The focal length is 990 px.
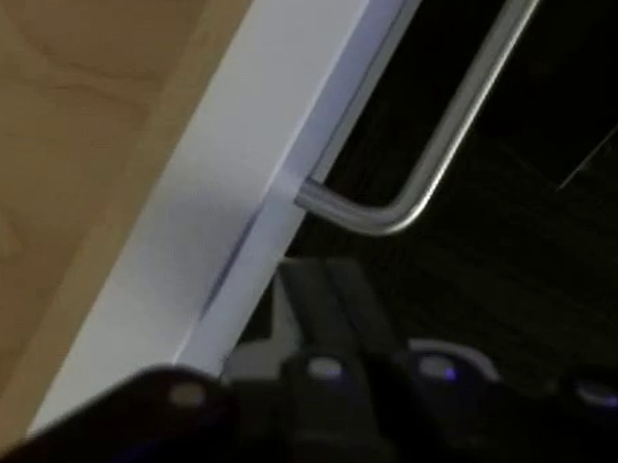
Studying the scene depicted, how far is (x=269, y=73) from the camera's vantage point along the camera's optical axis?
0.587 ft

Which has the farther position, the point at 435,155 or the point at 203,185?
the point at 435,155

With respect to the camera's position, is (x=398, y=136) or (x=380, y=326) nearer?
(x=380, y=326)

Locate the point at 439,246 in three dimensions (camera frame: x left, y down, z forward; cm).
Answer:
(-12.0, 1.4, 96.4)

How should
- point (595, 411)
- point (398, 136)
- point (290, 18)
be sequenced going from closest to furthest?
point (595, 411) → point (290, 18) → point (398, 136)

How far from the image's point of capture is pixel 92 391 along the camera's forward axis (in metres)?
0.18

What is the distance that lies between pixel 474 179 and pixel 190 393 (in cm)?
86.0

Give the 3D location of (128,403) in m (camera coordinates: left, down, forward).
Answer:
(0.022, 0.021, 0.116)

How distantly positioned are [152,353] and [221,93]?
50mm

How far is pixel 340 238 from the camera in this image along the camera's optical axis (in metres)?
0.97

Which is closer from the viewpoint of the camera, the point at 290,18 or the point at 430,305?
the point at 290,18

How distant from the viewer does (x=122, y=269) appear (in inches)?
7.09

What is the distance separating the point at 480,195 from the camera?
96.0 centimetres

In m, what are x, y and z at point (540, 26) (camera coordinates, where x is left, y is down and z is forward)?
(-0.210, -0.191, 0.961)

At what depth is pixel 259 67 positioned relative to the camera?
17.9 cm

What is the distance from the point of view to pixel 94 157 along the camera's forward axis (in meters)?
0.28

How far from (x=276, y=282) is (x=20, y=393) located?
0.215ft

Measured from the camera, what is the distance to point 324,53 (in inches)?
7.03

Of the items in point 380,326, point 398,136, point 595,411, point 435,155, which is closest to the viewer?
point 595,411

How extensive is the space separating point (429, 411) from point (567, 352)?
0.87 meters

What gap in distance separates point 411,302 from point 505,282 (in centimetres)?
8.7

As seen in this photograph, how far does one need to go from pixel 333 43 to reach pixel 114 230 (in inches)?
2.15

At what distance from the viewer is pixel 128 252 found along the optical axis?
0.18 meters
